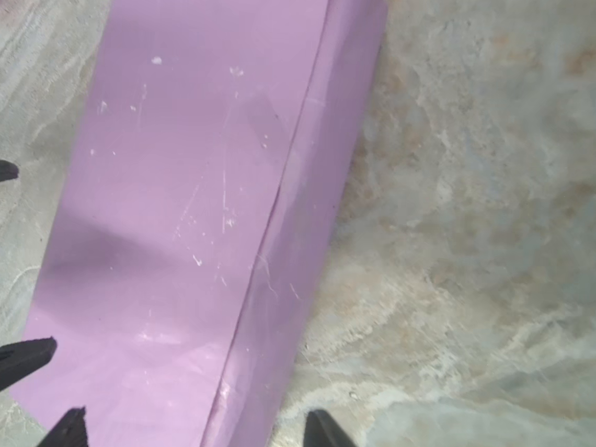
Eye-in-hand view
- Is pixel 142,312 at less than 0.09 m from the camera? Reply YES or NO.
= NO
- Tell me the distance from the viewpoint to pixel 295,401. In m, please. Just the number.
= 0.218
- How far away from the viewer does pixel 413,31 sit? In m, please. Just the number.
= 0.232
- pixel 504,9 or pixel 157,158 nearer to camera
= pixel 157,158
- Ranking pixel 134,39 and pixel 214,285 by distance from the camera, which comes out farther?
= pixel 134,39
